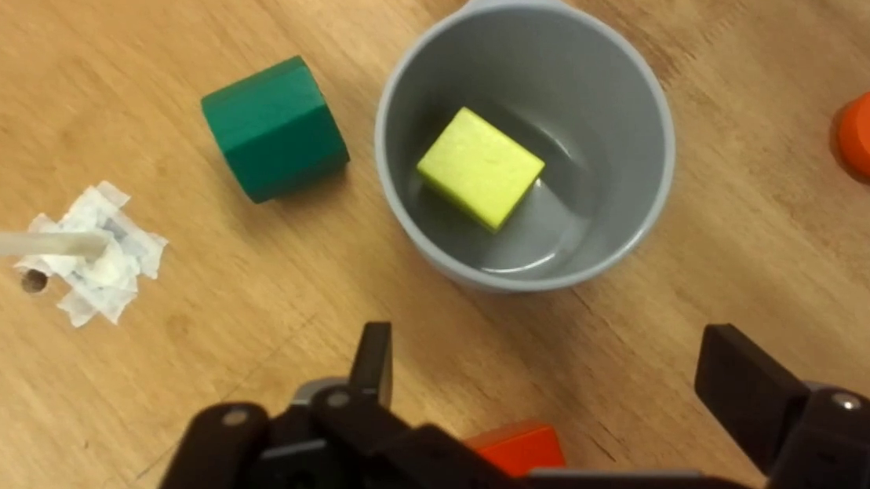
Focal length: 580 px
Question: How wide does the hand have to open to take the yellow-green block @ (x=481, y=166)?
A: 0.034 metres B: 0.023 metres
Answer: A

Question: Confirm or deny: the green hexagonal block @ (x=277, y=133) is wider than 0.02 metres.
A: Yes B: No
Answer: A

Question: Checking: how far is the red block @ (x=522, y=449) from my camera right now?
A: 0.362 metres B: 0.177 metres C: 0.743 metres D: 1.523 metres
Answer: B

